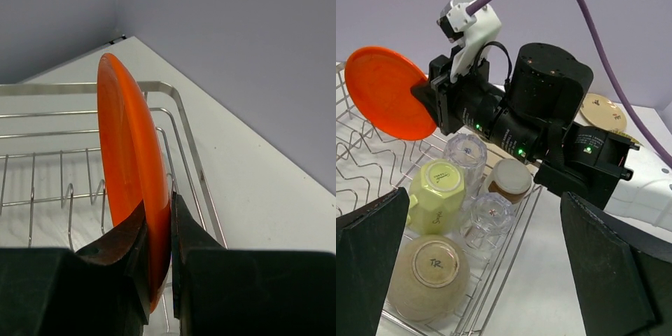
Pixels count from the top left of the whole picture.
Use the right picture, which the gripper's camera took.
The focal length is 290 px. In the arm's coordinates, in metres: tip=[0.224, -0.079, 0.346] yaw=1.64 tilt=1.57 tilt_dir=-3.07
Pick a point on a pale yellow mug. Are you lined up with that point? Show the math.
Pale yellow mug: at (441, 193)
Going straight down, the gripper lands at: (419, 314)
Error right in the picture ≈ -0.003 m
Error up in the picture ≈ 0.127 m
Picture right, in the arm's axes = (cos(yaw), sin(yaw)) = (cos(1.64), sin(1.64)) = (-0.069, 0.998)
Picture up, in the arm's axes = (-sin(yaw), cos(yaw)) = (-0.998, -0.069)
Move = error right * picture right + error up * picture up = -0.003 * (-0.069, 0.998) + 0.127 * (-0.998, -0.069) = (-0.127, -0.012) m
Goal = tip + move = (0.224, -0.079) + (-0.127, -0.012) = (0.097, -0.091) m
Length of the move = sqrt((-0.127)^2 + (-0.012)^2) = 0.128 m
Lined up (within 0.02 m)? 0.128 >= 0.02, so no
